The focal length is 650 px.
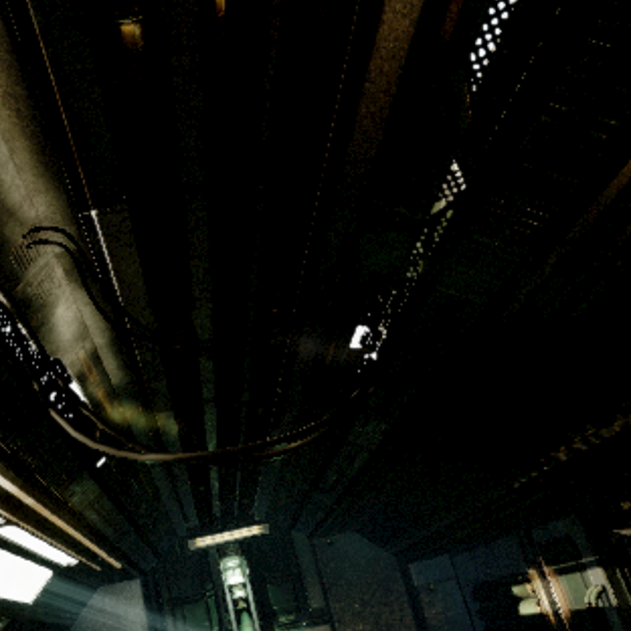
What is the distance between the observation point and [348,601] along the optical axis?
1284cm

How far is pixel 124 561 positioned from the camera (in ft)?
33.0

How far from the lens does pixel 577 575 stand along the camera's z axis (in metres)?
9.23

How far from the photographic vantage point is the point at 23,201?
3.13m

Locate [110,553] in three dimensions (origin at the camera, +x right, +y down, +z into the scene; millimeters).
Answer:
(-3129, 3607, 9069)

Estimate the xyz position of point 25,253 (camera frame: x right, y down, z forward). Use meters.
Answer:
(-1.59, -0.33, 3.37)

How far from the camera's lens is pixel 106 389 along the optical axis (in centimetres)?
533

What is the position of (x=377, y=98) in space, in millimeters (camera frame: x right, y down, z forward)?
(257, -1024, 3359)

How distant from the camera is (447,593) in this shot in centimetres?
1320

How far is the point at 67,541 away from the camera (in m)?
7.56

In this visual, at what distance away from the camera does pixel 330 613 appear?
1267 cm

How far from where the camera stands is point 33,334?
2.91 meters
